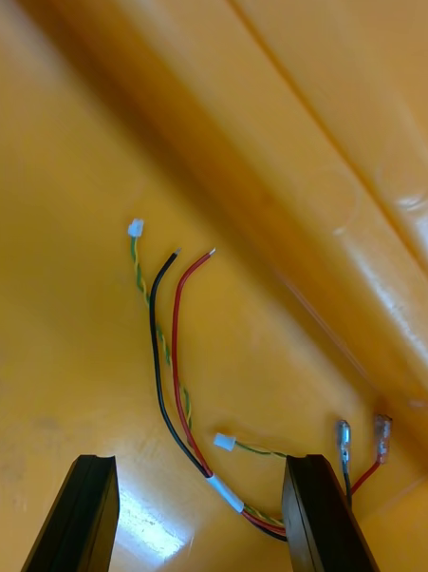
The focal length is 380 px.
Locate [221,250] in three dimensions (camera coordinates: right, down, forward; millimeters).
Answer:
(3, -13, 140)

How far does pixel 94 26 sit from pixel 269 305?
0.366 ft

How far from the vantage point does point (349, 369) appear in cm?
15.7

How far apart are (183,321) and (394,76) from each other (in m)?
0.115

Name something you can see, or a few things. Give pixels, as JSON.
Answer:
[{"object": "cables", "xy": [175, 348]}]

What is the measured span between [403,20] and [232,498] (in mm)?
195

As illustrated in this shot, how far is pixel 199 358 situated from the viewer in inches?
5.89

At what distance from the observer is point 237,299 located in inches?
5.71

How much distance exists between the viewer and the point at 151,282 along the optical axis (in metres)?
0.140

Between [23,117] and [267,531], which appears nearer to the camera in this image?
[23,117]

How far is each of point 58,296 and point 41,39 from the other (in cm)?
8.6

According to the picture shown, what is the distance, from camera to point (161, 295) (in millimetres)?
142

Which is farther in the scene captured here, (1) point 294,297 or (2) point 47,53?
(1) point 294,297

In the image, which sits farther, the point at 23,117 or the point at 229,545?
the point at 229,545

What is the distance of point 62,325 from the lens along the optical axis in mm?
141

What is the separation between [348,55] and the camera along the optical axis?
0.127m

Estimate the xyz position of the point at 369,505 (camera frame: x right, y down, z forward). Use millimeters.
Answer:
(73, 103, 176)

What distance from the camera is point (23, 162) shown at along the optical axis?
4.92 inches
